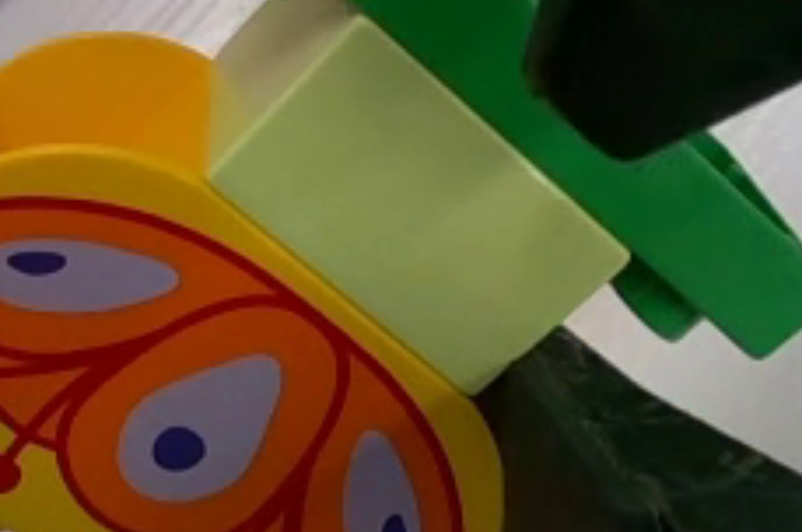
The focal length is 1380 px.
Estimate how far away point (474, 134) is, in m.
0.11
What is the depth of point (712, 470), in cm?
9.1
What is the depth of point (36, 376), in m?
0.12
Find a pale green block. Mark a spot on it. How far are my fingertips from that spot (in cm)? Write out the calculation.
Where the fingertips would meet: at (194, 312), depth ~ 14.9 cm
Pale green block: at (344, 145), depth ~ 11.0 cm
Forward = object depth - fingertip depth = 11.0 - 14.9 = -3.9 cm
Right of the fingertips ~ 1.4 cm
Down from the fingertips ~ -1.8 cm
Straight-line distance = sqrt(forward**2 + right**2 + down**2) = sqrt((-3.9)**2 + 1.4**2 + (-1.8)**2) = 4.5 cm
